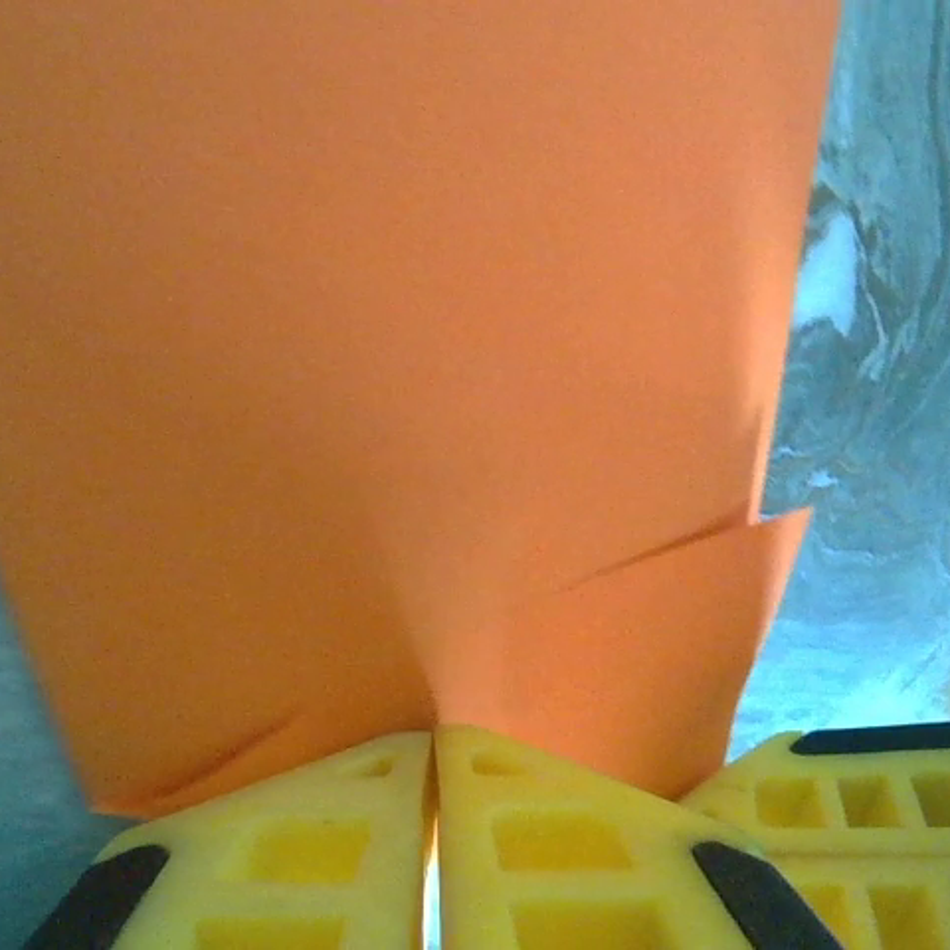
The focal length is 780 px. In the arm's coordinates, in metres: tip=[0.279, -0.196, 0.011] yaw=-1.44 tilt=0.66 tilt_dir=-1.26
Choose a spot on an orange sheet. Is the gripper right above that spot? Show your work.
Orange sheet: pixel (347, 331)
Spot straight below the gripper: (422, 768)
Gap right in the image ≈ -0.009 m
Gap up in the image ≈ 0.053 m
Image right, in the arm's axes = (cos(yaw), sin(yaw)) = (cos(-1.44), sin(-1.44)) = (0.130, -0.991)
Image up, in the arm's axes = (-sin(yaw), cos(yaw)) = (0.991, 0.130)
Move = gap right · image right + gap up · image up = -0.009 · (0.130, -0.991) + 0.053 · (0.991, 0.130) = (0.051, 0.016) m
Goal = tip + move = (0.279, -0.196) + (0.051, 0.016) = (0.330, -0.180) m
Length of the move = √(0.051² + 0.016²) = 0.053 m
Lined up (within 0.02 m)? 0.053 ≥ 0.02, so no
